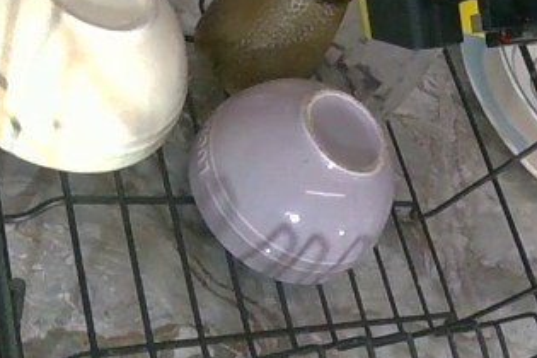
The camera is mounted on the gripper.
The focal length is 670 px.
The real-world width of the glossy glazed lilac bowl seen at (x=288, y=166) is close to 0.11 meters.
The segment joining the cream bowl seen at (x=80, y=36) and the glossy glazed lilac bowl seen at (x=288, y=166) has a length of 0.10 meters.
